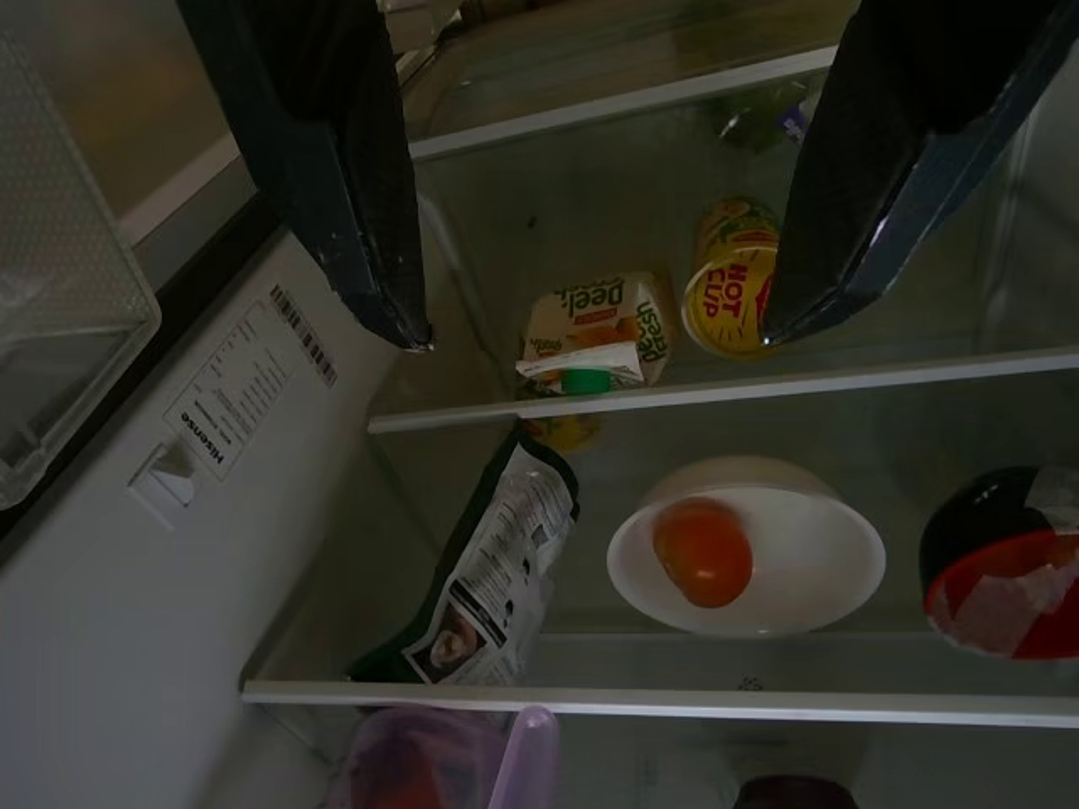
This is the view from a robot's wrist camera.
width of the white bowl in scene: 163 millimetres.
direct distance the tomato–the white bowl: 69 millimetres.
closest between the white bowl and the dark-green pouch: The dark-green pouch.
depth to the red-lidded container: 412 millimetres.
